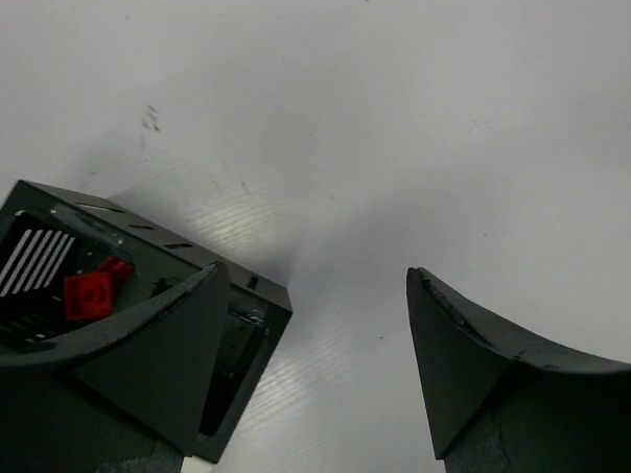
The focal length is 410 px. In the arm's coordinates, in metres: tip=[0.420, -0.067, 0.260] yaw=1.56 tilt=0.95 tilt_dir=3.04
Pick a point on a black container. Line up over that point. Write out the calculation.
Black container: pixel (251, 316)
Where the gripper would land: (297, 259)
Gap right in the picture ≈ -0.033 m
Gap up in the picture ≈ -0.033 m
Picture right, in the arm's axes = (cos(yaw), sin(yaw)) = (cos(1.56), sin(1.56)) = (0.011, 1.000)
Picture up, in the arm's axes = (-sin(yaw), cos(yaw)) = (-1.000, 0.011)
Move = gap right × picture right + gap up × picture up = -0.033 × (0.011, 1.000) + (-0.033) × (-1.000, 0.011) = (0.033, -0.033) m
Target = tip + move = (0.420, -0.067) + (0.033, -0.033) = (0.453, -0.100) m
Distance to move = √(0.033² + (-0.033)²) = 0.047 m
Lined up before moving (within 0.02 m)? 0.047 ≥ 0.02, so no
